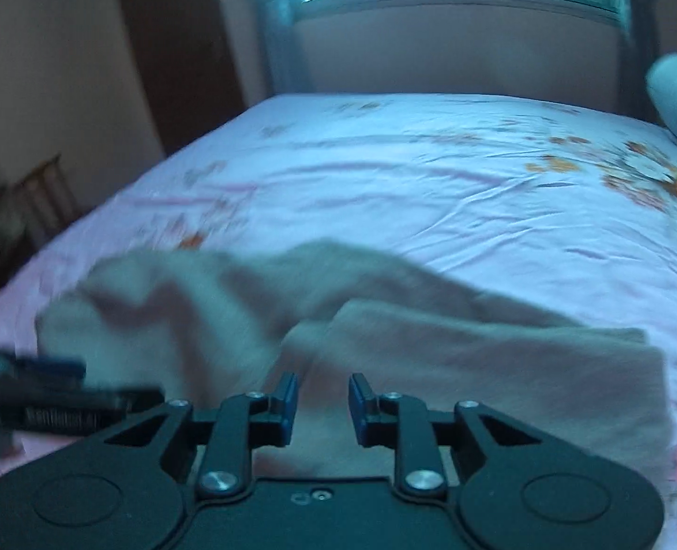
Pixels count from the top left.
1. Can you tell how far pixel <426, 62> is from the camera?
About 135.1 centimetres.
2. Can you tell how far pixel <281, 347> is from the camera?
About 24.8 centimetres.
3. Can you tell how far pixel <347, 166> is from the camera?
About 55.1 centimetres.
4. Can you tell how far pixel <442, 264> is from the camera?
About 32.7 centimetres.
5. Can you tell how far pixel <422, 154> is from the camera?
About 55.2 centimetres.
